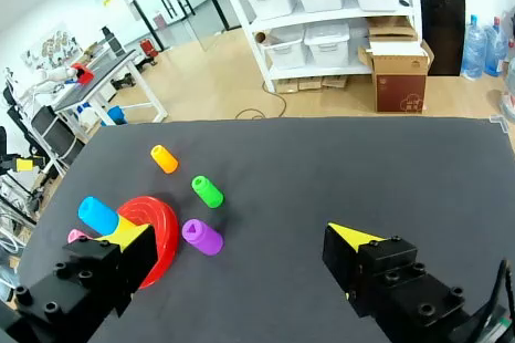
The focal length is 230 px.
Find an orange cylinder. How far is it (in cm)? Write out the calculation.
Pixel: (161, 156)
Edge pixels: (153, 148), (175, 170)
Apparent size = sqrt((175 - 153)**2 + (170 - 148)**2) = 31 px
Actual size ~ 6.1 cm
Depth = focal length * actual size / apparent size = 230 * 6.1 / 31 = 45.3 cm
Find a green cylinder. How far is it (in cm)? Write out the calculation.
Pixel: (206, 189)
Edge pixels: (193, 178), (220, 205)
Apparent size = sqrt((220 - 193)**2 + (205 - 178)**2) = 38 px
Actual size ~ 5.8 cm
Depth = focal length * actual size / apparent size = 230 * 5.8 / 38 = 35.1 cm
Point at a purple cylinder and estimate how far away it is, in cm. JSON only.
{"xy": [198, 234], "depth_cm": 27.0}
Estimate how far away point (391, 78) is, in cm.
109.7
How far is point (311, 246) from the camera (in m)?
0.261
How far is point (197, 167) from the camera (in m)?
0.429
